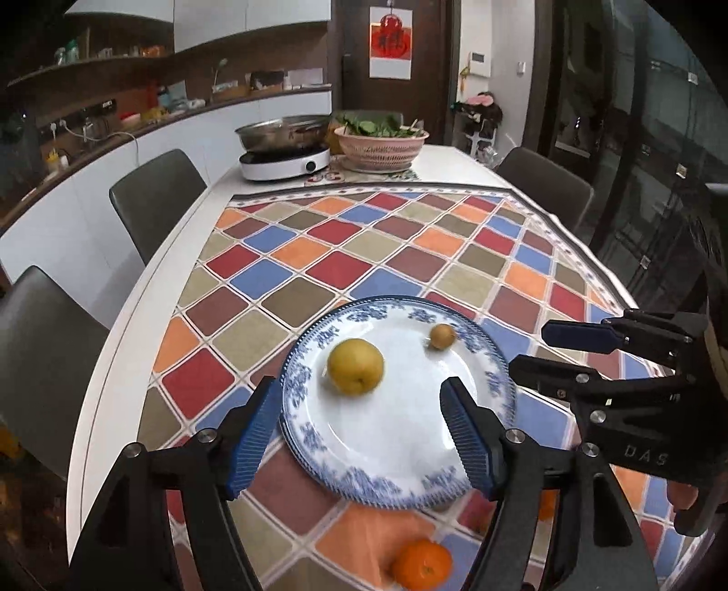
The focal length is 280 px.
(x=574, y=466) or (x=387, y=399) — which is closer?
(x=574, y=466)

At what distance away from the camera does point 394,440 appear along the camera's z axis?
0.210 metres

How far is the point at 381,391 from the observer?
244 millimetres

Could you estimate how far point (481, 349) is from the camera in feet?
0.866

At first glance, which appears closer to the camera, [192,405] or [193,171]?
[192,405]

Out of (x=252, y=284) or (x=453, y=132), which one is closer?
(x=252, y=284)

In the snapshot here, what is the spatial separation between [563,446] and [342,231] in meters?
0.427

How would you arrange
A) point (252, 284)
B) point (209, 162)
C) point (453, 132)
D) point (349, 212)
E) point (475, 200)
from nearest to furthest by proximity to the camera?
point (252, 284) < point (349, 212) < point (475, 200) < point (209, 162) < point (453, 132)

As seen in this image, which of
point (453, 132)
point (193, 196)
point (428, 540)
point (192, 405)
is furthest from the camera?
point (453, 132)

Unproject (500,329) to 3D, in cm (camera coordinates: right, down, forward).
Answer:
(16.3, 2.3, 29.8)

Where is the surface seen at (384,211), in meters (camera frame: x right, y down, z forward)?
(0.044, -0.181, 0.497)

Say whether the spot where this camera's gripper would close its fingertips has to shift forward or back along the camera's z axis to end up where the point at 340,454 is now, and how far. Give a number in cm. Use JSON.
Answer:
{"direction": "forward", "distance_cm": 6.7}

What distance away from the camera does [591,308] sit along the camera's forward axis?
32.4 cm

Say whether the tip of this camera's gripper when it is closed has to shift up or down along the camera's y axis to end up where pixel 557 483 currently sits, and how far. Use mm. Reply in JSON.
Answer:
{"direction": "down", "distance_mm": 20}

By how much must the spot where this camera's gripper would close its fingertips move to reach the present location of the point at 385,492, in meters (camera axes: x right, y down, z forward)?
(0.018, 0.099, 0.042)

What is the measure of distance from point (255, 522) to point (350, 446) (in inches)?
4.06

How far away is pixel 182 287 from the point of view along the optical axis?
0.348 m

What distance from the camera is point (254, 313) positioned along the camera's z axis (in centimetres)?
31.4

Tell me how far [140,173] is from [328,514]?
867mm

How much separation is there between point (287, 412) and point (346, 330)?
0.347ft

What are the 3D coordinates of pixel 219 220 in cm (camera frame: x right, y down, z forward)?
(-28.7, -17.9, 49.4)

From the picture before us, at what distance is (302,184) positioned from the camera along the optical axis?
2.004 feet

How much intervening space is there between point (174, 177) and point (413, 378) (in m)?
0.860

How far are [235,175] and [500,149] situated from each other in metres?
1.870

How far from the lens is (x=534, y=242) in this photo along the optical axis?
44.5 centimetres

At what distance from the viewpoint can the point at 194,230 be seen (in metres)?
0.472

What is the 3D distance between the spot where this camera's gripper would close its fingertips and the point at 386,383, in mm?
126
